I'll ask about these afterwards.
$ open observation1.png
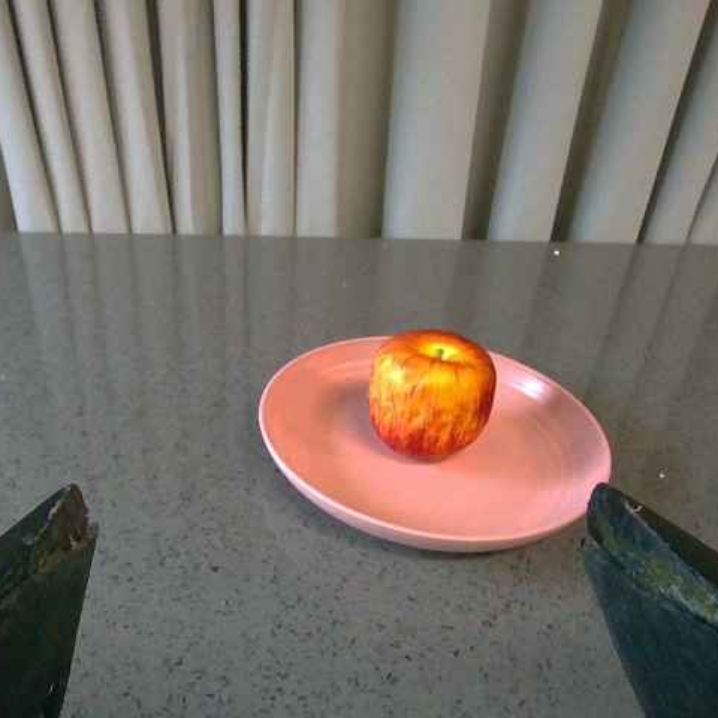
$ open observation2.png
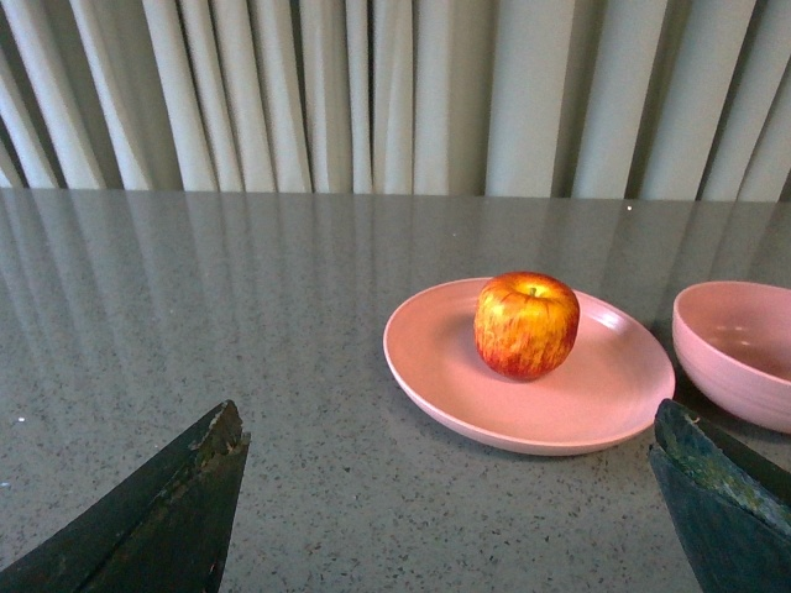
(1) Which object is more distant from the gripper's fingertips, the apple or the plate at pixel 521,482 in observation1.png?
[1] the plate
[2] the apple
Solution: [1]
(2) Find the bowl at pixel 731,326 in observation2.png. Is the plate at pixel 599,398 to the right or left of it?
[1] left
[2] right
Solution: [1]
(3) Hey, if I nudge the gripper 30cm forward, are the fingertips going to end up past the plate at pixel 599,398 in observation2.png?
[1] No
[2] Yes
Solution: [2]
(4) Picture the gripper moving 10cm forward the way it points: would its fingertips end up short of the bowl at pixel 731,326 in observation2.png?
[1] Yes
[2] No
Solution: [1]
